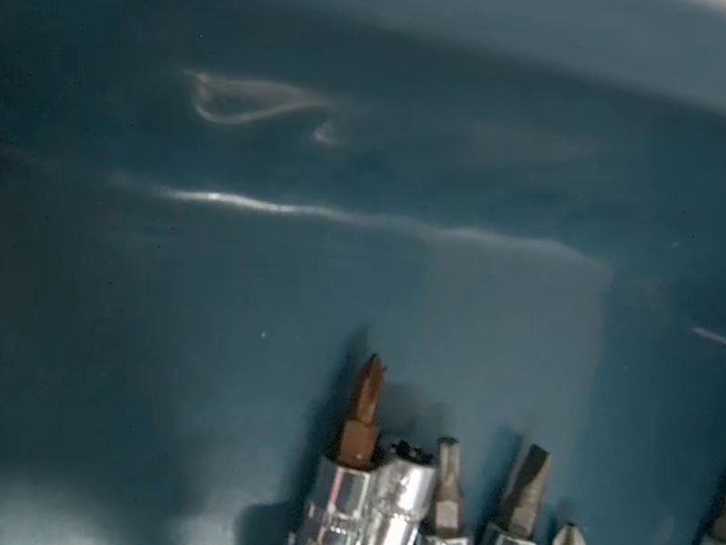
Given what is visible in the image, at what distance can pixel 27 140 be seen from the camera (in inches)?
3.13

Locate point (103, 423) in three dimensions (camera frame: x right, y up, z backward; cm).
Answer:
(-4.2, -2.3, -9.2)

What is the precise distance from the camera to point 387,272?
112mm

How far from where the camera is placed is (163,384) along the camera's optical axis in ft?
0.316

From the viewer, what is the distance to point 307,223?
10.3 cm

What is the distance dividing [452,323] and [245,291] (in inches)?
1.60

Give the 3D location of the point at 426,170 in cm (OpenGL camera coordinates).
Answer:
(0.9, 1.5, -11.0)

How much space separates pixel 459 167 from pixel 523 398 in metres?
0.047

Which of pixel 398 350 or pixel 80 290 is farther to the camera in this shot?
pixel 398 350

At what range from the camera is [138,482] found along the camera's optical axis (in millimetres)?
98

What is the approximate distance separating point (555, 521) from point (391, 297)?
69 millimetres

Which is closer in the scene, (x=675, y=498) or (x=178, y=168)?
(x=178, y=168)

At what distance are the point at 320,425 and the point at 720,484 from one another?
109mm

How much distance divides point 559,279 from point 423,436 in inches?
1.46

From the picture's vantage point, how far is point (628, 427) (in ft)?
0.489

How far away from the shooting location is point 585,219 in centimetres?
12.8

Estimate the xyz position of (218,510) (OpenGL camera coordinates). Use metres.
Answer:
(-0.026, -0.041, -0.106)

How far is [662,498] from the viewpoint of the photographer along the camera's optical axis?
0.161 metres

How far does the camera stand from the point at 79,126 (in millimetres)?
83

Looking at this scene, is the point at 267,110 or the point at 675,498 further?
the point at 675,498

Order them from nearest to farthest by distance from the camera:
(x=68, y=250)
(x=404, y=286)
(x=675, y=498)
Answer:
(x=68, y=250), (x=404, y=286), (x=675, y=498)

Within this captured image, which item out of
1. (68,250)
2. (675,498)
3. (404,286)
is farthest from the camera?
(675,498)

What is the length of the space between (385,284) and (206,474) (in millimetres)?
44
